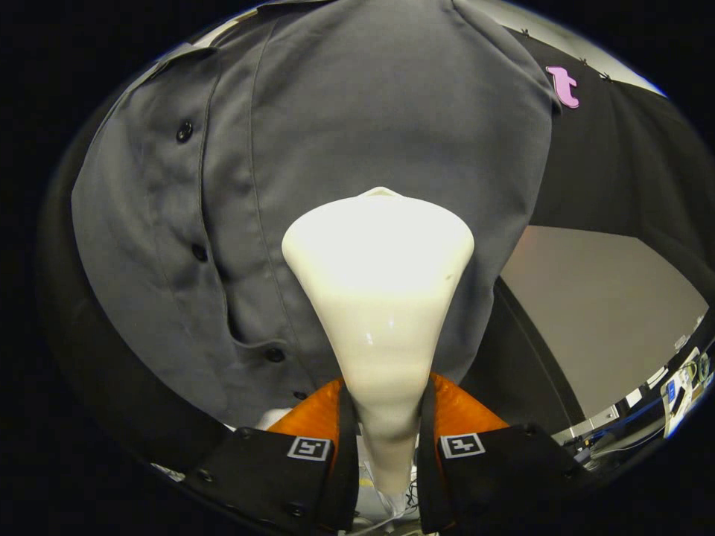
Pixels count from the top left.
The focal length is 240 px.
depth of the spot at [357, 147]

Roughly 5.3 in from the viewpoint.

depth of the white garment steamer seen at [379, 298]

Roughly 4.4 in from the viewpoint.

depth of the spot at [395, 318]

Roughly 4.4 in from the viewpoint.

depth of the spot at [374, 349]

Roughly 4.4 in from the viewpoint.

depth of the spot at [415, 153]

Roughly 5.4 in from the viewpoint.

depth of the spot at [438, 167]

Roughly 5.5 in from the viewpoint.

